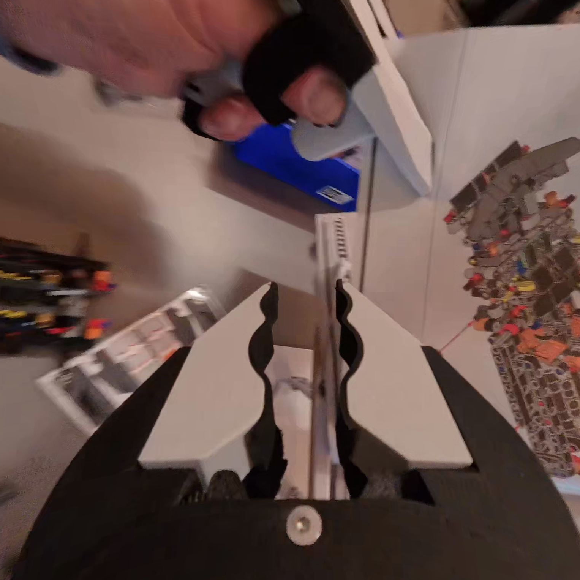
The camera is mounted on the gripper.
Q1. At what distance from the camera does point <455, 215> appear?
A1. 154 millimetres

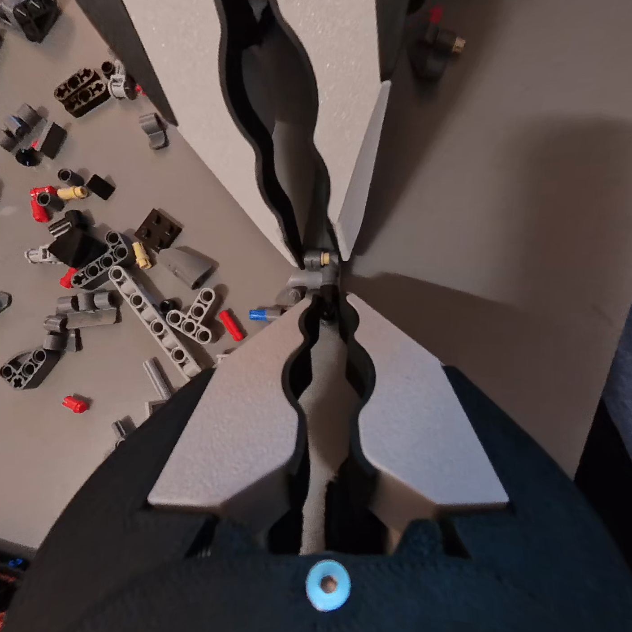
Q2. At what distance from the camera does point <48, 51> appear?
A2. 197 millimetres

